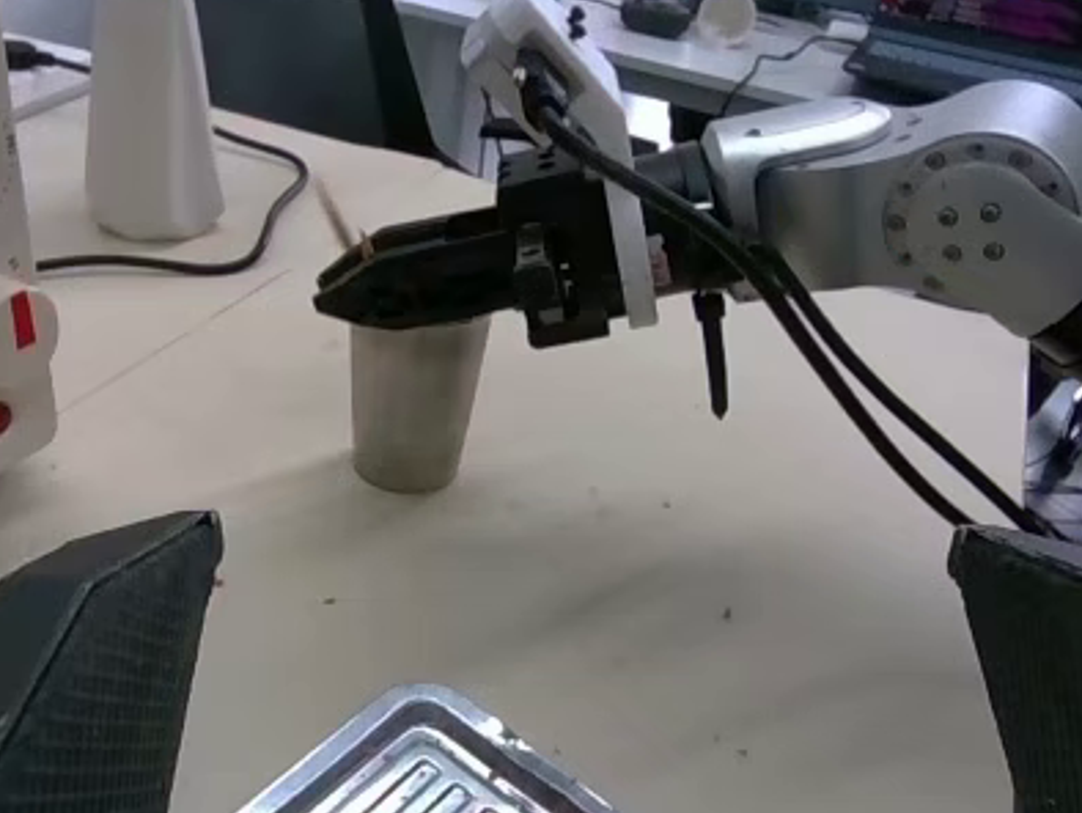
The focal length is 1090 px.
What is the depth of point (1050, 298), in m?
0.333
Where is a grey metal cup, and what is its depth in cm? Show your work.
Pixel: (413, 377)
Endpoints: (352, 405), (470, 405)
Span in the image = 470 - 352 = 118 px
True span ≈ 4.7 cm
Distance = focal length · true span / span in the image = 1090 · 4.7 / 118 = 43.4 cm
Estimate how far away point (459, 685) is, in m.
0.368
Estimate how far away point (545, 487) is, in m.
0.472
